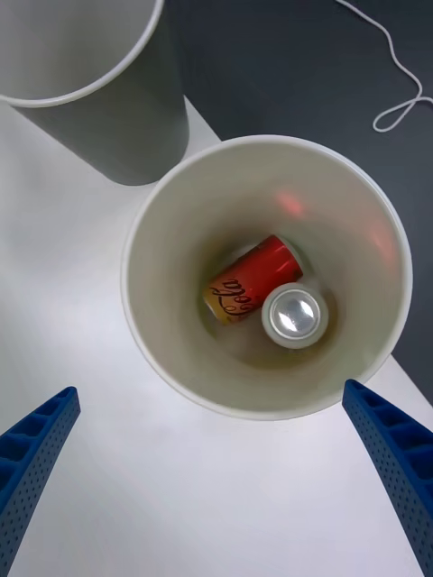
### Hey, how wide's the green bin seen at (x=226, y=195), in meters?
I'd put it at 0.20 m.

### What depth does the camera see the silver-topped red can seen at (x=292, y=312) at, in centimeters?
That's 35 cm.

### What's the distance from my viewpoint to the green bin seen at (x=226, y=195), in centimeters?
33 cm or so.

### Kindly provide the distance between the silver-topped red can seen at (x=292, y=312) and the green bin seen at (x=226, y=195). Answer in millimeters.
That's roughly 131 mm.

